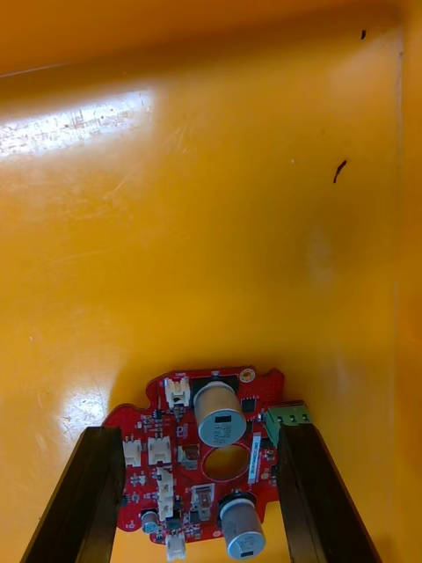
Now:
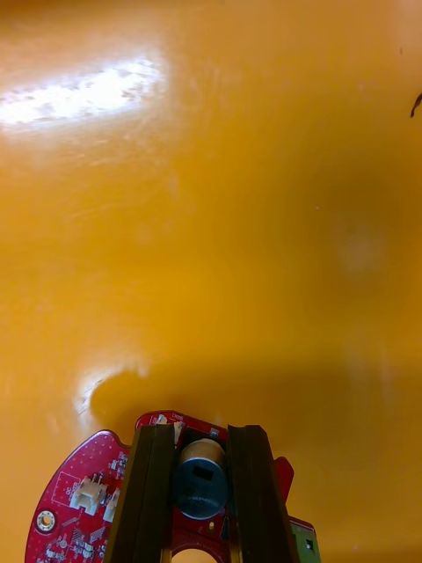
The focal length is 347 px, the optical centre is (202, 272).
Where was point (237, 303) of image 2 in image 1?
[201, 332]
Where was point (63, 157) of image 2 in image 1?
[51, 213]
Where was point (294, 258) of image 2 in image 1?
[247, 293]
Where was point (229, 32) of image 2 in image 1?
[187, 117]
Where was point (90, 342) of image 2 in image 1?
[74, 368]
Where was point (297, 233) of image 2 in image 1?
[249, 273]
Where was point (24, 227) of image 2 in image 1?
[16, 270]
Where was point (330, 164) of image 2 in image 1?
[272, 218]
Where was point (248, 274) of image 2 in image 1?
[209, 307]
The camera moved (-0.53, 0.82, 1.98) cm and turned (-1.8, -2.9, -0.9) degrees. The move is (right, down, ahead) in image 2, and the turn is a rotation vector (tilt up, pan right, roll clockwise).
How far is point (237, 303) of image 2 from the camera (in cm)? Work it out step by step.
In image 1: (201, 332)
Lens distortion: small
Corrected for the turn = (201, 332) rotated by (1.8, 2.9, 0.9) degrees = (218, 321)
Disparity in x = 218 - 237 = -19 px
Pixels from centre = 218 - 202 = 16 px
Depth = (focal length * move right - pixels from centre * move ahead) / disparity = (347 * (-0.53) - 16 * 1.98) / (-19) = (-183.91 - 31.68) / (-19) = -215.59 / (-19) = 11.3 cm
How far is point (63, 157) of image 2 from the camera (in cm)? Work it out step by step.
In image 1: (51, 213)
Lens distortion: small
Corrected for the turn = (51, 213) rotated by (1.8, 2.9, 0.9) degrees = (72, 201)
Disparity in y = 201 - 157 = 44 px
Pixels from centre = 201 - 272 = -71 px
Depth = (focal length * move down - pixels from centre * move ahead) / disparity = (347 * 0.82 - (-71) * 1.98) / 44 = (284.54 - (-140.58)) / 44 = 425.12 / 44 = 9.7 cm
